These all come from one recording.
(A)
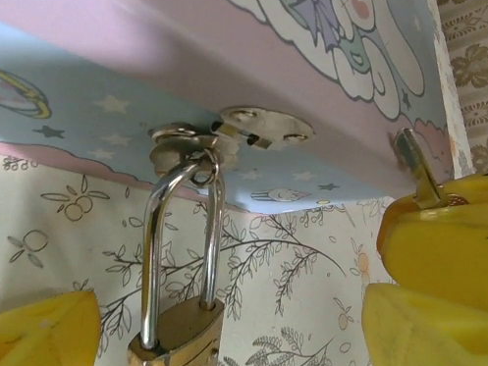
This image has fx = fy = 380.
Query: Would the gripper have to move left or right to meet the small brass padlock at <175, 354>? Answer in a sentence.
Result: With the gripper as reference, the small brass padlock at <175, 354> sits to the left.
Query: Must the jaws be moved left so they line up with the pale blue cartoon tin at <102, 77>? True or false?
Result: true
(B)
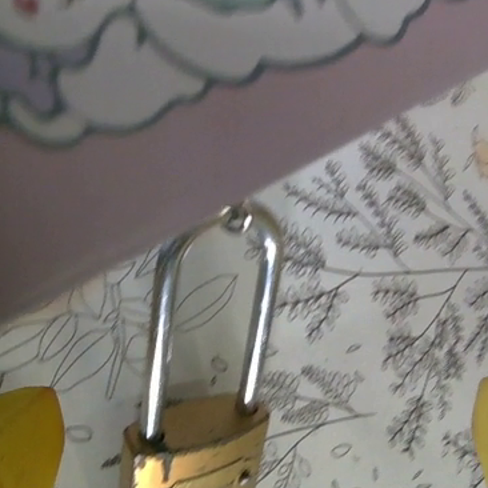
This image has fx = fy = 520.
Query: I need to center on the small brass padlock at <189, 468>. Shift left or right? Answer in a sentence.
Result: Aligning the TCP with the small brass padlock at <189, 468> requires a shift to the left.
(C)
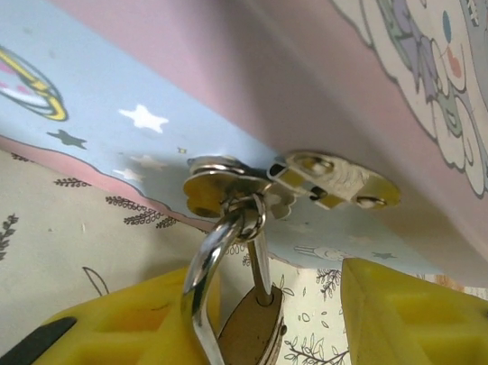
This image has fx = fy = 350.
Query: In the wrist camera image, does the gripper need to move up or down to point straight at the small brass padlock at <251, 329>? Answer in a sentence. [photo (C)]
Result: The gripper, to aim squarely at the small brass padlock at <251, 329>, must move in the image down.
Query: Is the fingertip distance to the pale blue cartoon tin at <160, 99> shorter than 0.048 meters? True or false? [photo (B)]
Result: false
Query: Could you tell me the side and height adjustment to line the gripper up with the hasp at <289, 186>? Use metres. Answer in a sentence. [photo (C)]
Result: The planar move that aligns the end effector with the hasp at <289, 186> is 0.001 meters right and 0.036 meters up.
